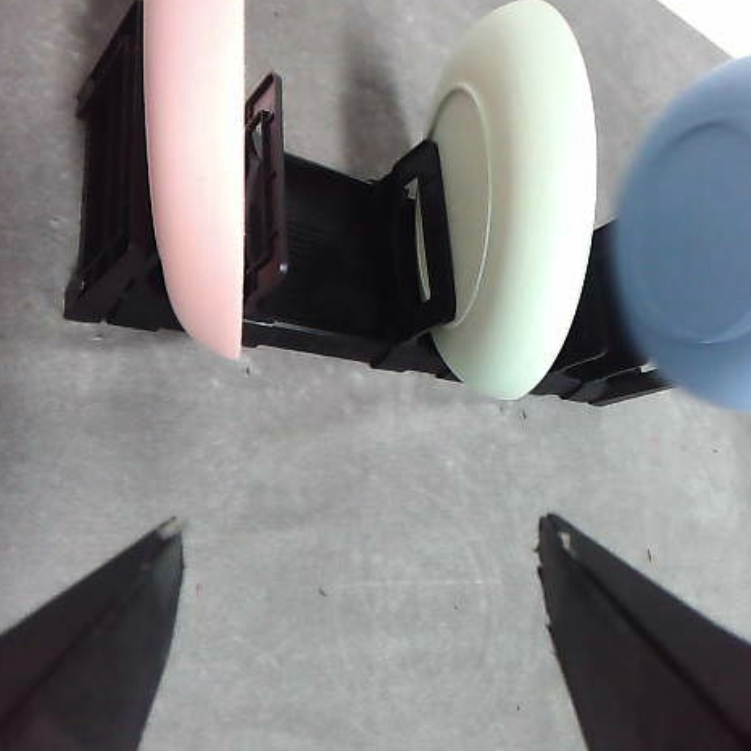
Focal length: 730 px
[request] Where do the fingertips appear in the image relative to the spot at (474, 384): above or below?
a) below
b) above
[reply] a
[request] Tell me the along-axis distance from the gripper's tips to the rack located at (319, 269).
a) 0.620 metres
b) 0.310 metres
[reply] b
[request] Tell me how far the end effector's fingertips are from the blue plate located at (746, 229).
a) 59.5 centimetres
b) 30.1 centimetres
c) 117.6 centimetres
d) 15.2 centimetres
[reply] b
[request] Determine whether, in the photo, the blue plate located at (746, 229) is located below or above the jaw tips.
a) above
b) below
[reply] a
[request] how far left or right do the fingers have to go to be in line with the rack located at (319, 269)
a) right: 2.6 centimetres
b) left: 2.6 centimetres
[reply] b
